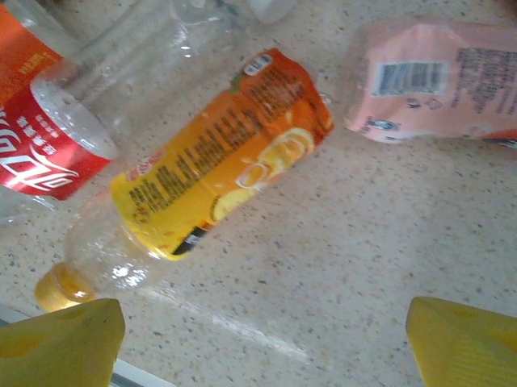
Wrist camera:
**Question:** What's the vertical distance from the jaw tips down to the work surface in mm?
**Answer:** 128 mm

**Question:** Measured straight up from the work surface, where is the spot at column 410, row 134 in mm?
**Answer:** 45 mm

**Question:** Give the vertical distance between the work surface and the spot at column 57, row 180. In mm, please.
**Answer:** 43 mm

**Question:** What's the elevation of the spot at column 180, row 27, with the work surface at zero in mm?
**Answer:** 50 mm

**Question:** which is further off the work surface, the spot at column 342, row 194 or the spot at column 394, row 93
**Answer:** the spot at column 394, row 93

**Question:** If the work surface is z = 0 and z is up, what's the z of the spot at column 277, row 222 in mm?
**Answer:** 0 mm

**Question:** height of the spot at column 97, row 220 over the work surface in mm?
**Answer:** 56 mm

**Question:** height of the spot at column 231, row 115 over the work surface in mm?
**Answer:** 58 mm

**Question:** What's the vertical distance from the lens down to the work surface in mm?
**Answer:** 220 mm

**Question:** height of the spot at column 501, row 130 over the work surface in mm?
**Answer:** 47 mm

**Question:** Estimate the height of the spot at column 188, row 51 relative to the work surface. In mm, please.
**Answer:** 41 mm

